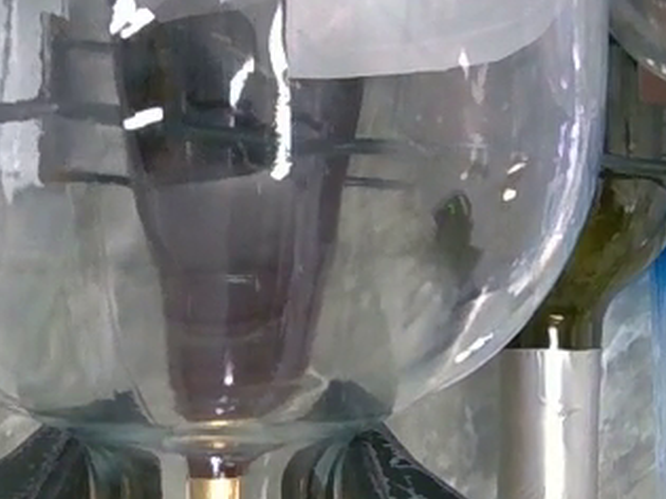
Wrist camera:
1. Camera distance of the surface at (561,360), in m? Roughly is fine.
Around 0.25 meters.
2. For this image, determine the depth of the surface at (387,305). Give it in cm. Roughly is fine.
Roughly 11 centimeters from the viewpoint.
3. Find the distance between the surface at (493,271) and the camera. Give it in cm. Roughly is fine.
It's 11 centimeters away.
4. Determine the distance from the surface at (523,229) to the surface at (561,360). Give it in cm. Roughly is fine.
approx 15 centimeters
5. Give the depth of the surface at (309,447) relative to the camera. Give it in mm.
Its depth is about 114 millimeters.
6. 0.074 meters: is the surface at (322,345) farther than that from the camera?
yes
